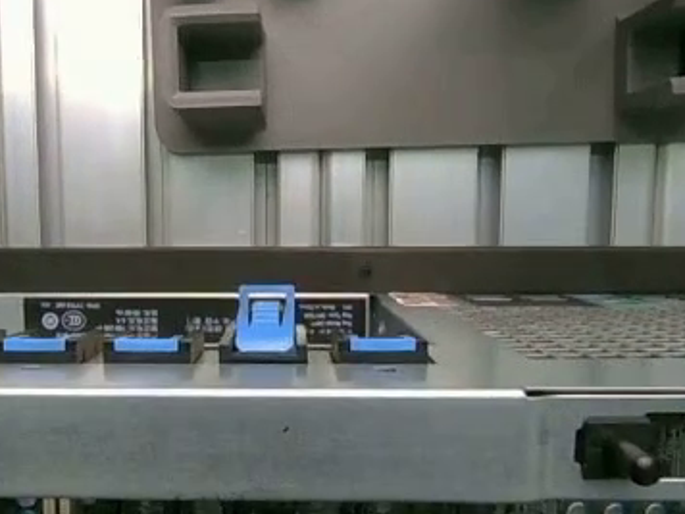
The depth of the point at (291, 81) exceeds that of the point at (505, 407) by 16.2 cm.
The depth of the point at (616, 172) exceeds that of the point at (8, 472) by 18.0 cm.
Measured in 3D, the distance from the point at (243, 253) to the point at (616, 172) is 13.6 cm.
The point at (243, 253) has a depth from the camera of 26.7 cm.
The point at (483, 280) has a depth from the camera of 26.9 cm.
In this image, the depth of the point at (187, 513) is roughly 25.9 cm.
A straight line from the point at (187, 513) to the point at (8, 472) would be 16.3 cm long.
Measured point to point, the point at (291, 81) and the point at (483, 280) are 9.7 cm apart.
